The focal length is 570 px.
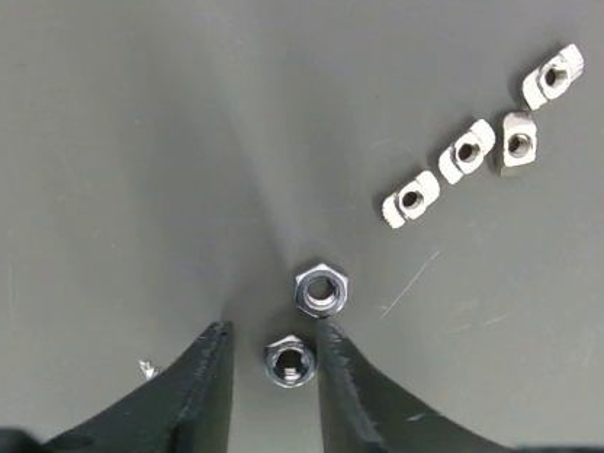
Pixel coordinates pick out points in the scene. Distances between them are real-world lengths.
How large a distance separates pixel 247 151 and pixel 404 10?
0.158 ft

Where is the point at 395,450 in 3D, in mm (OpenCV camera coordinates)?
(12, 28, 69)

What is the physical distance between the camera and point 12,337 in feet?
0.478

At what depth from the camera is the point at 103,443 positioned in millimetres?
70

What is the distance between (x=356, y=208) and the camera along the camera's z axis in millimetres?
143

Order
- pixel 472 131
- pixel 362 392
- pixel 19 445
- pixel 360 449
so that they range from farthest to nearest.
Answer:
1. pixel 472 131
2. pixel 362 392
3. pixel 360 449
4. pixel 19 445

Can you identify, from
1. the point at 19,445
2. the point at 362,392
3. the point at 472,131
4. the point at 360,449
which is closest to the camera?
the point at 19,445

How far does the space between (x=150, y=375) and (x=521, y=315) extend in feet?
0.330

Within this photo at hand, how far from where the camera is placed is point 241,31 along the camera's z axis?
0.435 feet

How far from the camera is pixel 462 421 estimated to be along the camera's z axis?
0.516 feet

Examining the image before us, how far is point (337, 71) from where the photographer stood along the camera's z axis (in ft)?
0.445

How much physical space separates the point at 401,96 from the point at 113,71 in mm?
68

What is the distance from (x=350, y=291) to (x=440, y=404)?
0.138 feet

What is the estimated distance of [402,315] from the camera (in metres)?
0.150

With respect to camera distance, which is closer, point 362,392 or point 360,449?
point 360,449

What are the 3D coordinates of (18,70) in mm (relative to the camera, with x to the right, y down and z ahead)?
(-67, -37, 132)

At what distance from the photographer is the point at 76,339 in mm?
147

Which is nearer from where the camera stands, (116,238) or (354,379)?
(354,379)

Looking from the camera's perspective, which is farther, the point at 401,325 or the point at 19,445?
the point at 401,325

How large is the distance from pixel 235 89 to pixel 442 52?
0.049 meters

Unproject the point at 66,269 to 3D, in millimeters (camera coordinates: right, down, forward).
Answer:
(-61, 11, 143)

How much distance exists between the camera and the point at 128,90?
134 mm

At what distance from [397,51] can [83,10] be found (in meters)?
0.073
